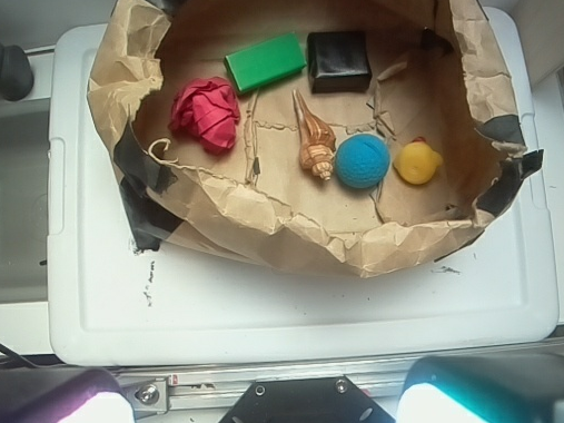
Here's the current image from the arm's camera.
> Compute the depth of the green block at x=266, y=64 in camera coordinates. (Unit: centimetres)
Roughly 29.2 centimetres.
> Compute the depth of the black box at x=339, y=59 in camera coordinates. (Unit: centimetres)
Roughly 28.3 centimetres.
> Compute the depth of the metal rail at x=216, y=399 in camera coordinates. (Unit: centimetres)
Roughly 28.1 centimetres.
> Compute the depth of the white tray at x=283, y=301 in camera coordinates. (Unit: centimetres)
Roughly 28.5 centimetres.
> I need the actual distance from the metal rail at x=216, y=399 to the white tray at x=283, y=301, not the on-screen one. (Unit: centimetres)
Roughly 9.1 centimetres.
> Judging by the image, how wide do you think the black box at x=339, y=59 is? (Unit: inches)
Something like 1.9 inches.
